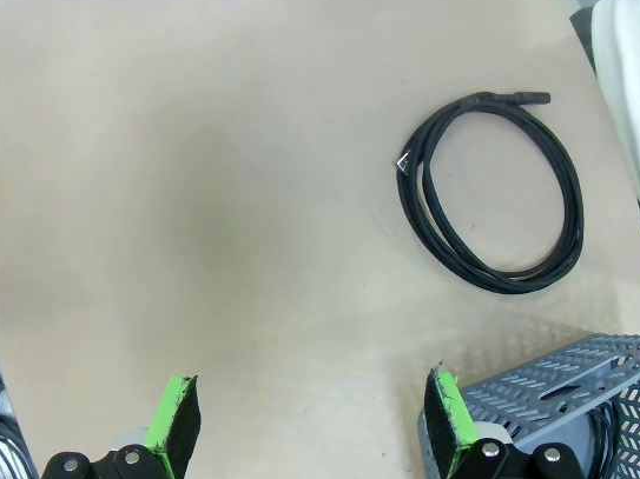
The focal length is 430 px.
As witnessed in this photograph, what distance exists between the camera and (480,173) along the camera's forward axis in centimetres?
32.3

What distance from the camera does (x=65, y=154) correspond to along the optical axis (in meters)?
0.283

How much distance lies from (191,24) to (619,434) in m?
0.529

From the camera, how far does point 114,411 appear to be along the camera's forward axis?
0.270 metres

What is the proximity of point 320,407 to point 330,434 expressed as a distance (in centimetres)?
2.3

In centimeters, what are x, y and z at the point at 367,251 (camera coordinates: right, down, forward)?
(3.4, 0.8, 30.5)

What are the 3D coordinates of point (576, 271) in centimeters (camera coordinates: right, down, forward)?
(22.6, 2.5, 32.8)

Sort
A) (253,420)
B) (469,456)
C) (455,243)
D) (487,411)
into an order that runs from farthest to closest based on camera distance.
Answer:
(455,243) → (253,420) → (487,411) → (469,456)

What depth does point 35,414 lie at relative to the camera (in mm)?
260

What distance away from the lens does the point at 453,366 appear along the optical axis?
30.5 centimetres

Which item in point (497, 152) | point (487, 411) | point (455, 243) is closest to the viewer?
point (487, 411)

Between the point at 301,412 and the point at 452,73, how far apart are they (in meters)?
0.295

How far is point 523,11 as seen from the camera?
1.149 feet

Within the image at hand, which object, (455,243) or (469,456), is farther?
(455,243)

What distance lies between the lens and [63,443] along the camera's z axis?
261 millimetres

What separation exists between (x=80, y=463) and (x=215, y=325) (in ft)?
0.690

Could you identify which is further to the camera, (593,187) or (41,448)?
(593,187)

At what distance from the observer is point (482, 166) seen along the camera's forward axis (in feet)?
1.064

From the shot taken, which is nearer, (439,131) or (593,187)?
(439,131)

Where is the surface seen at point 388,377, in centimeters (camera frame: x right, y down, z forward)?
(5.0, 10.1, 29.8)

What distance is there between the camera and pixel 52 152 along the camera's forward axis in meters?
0.282

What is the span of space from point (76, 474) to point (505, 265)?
32.0cm

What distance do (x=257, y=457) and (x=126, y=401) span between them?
0.104 m
